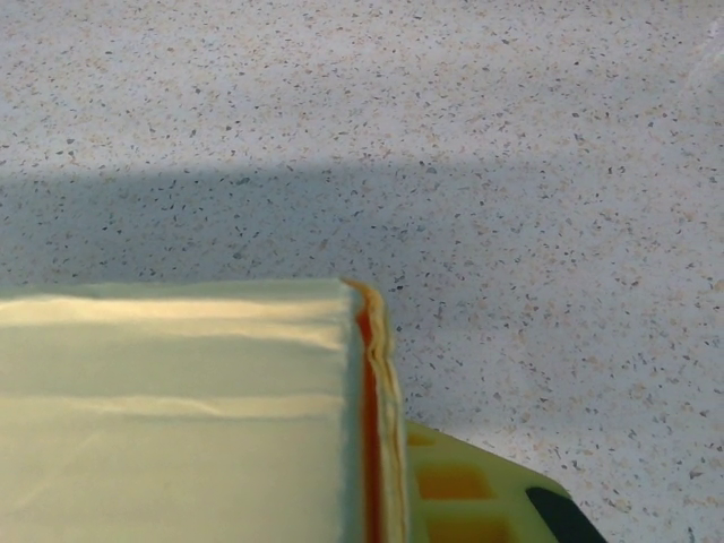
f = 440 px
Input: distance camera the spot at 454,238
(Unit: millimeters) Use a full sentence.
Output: From the viewpoint of this photo, the spot at 454,238 is 222 millimeters away.
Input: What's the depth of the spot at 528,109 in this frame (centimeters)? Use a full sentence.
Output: In camera coordinates, the spot at 528,109 has a depth of 25.1 centimeters.
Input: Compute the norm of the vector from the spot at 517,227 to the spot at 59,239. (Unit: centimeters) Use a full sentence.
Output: From the spot at 517,227 to the spot at 59,239 it is 23.7 centimeters.
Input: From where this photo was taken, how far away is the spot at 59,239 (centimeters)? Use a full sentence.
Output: The camera is separated from the spot at 59,239 by 22.9 centimeters.
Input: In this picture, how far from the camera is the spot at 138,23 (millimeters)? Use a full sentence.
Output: The distance between the lens and the spot at 138,23 is 289 millimeters.
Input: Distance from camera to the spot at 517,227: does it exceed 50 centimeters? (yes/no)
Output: No
